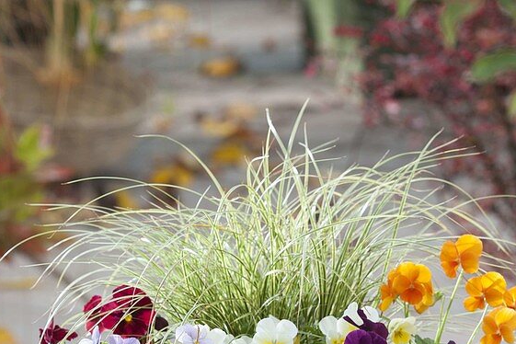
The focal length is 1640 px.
Q1. Before I go further, how long is the dark red pansy flower near [121, 312] (centimetres)?
A1. Approximately 5.1 cm

